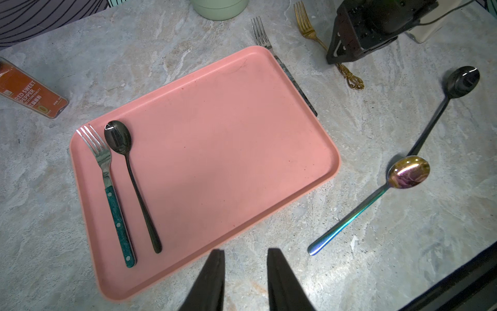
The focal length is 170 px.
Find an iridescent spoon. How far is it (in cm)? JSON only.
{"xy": [409, 171], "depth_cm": 25.2}
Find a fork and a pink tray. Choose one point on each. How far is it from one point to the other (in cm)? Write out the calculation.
Fork: at (99, 148), depth ≈ 29.2 cm
Pink tray: at (233, 149), depth ≈ 28.6 cm
Difference across the image ≈ 22.6 cm
Depth difference = 29.2 - 28.6 = 0.6 cm
Distance = sqrt(difference across the image^2 + depth difference^2) = sqrt(22.6^2 + 0.6^2) = 22.6 cm
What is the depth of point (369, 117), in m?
0.30
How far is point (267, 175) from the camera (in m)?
0.27
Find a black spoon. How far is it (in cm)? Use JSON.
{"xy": [116, 133], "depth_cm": 28.2}
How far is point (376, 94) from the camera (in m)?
0.31
